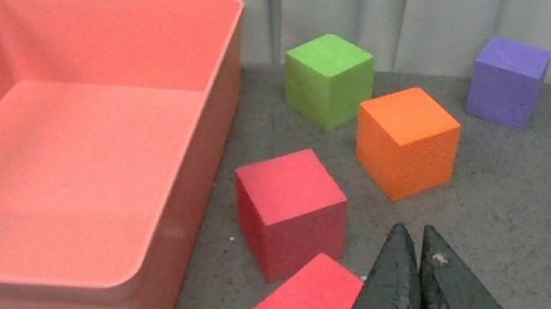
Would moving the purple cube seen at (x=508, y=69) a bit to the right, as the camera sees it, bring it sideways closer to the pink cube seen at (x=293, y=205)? No.
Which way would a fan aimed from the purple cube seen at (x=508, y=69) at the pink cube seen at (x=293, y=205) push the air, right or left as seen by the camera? Left.
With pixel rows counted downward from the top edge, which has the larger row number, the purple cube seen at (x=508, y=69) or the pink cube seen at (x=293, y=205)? The pink cube.
